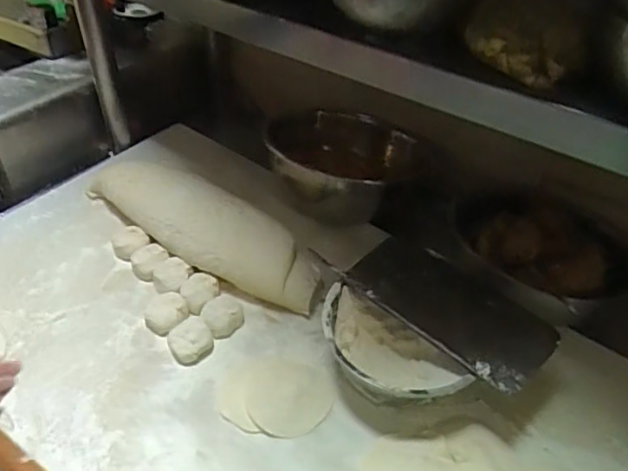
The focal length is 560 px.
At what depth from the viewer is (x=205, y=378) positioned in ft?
2.189

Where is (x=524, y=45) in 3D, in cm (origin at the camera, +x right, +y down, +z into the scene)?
(19.9, -18.0, 52.8)

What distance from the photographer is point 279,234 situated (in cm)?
74.3

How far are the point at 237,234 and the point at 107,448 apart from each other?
0.304 m

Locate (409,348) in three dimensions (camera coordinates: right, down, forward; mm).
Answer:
(114, 136, 669)

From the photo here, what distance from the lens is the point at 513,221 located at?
78.6 cm

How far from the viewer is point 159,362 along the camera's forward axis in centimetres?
67.9

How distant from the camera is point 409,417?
2.071 feet

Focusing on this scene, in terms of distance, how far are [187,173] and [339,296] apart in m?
0.336

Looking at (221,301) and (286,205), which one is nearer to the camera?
(221,301)

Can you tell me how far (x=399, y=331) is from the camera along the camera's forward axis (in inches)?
27.14

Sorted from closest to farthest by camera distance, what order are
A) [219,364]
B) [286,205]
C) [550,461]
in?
[550,461] < [219,364] < [286,205]

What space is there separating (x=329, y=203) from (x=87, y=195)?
38.0 cm

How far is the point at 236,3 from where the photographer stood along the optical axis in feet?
2.132

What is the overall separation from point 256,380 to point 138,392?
138 millimetres

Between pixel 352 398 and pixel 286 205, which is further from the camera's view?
pixel 286 205

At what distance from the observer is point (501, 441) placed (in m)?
0.612

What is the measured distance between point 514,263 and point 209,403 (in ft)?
1.359

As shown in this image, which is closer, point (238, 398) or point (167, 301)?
point (238, 398)

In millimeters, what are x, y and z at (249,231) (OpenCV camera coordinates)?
(-87, -5, 754)

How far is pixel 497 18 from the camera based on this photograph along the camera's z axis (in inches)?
23.68

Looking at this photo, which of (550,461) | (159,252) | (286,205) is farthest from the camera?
(286,205)

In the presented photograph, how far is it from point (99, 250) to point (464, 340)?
0.522 m
